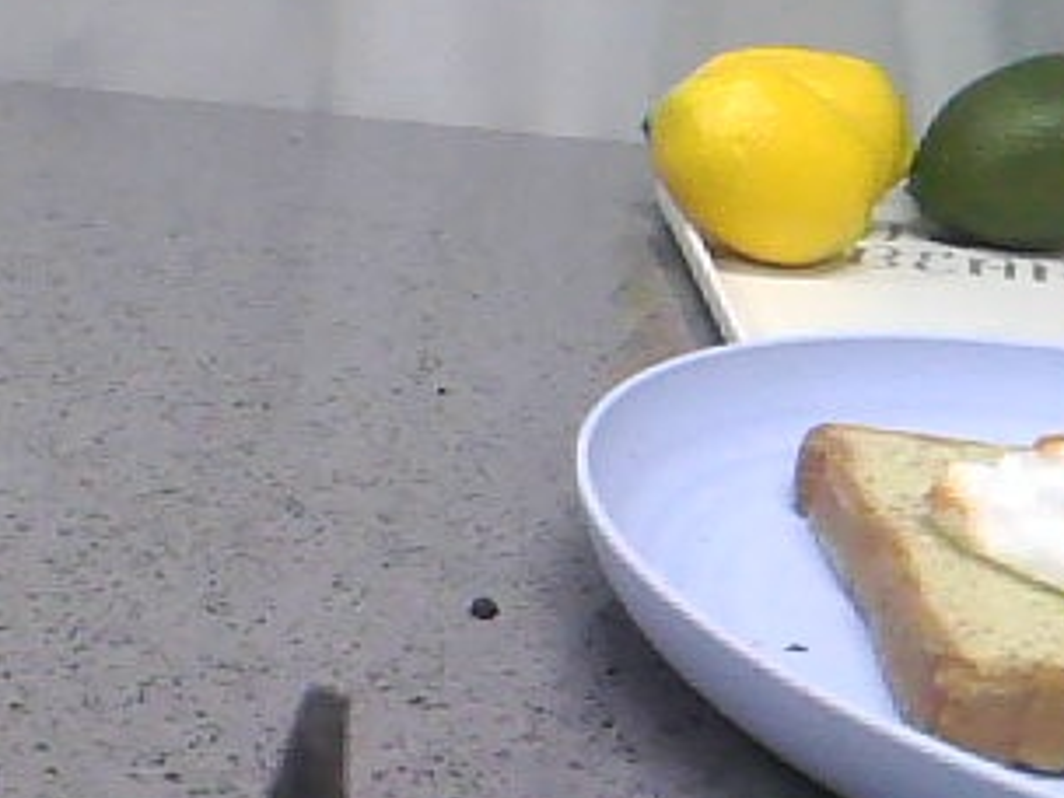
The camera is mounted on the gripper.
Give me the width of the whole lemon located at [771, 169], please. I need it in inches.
The whole lemon located at [771, 169]: about 3.0 in.
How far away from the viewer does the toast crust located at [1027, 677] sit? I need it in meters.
The depth is 0.281 m.
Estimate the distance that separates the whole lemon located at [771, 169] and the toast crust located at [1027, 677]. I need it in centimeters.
Somewhere around 30.1 cm.
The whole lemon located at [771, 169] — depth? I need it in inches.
The whole lemon located at [771, 169] sits about 21.4 in away.
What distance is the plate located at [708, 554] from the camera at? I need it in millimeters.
It's roughly 353 mm from the lens.
